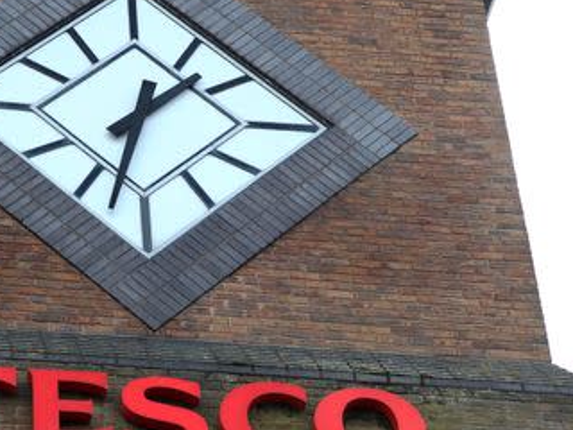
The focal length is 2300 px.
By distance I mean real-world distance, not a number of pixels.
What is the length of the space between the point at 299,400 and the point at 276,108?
2.80 meters

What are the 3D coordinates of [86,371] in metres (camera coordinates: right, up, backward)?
(-1.18, -0.93, -13.57)

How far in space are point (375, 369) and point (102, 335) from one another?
1.68 meters

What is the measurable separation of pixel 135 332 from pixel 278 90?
100 inches

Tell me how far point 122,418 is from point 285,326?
1461mm

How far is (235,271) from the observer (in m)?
14.7

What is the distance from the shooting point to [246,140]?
15.6 m

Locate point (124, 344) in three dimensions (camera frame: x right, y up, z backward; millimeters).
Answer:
(-987, -792, -14006)

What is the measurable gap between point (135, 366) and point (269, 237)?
5.36 ft

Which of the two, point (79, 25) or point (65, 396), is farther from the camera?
point (79, 25)

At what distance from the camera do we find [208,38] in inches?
638

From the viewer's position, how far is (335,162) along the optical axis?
15554 millimetres

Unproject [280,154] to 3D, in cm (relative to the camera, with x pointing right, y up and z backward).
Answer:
(-4, 41, -1556)

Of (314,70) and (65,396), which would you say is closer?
(65,396)

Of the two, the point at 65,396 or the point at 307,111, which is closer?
the point at 65,396

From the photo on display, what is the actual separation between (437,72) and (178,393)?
387 centimetres

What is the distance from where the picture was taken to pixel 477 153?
52.1ft

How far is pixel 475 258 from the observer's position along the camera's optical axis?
49.7ft

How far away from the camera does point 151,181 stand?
15.2 meters

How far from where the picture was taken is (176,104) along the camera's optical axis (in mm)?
15703

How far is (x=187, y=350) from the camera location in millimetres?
14060
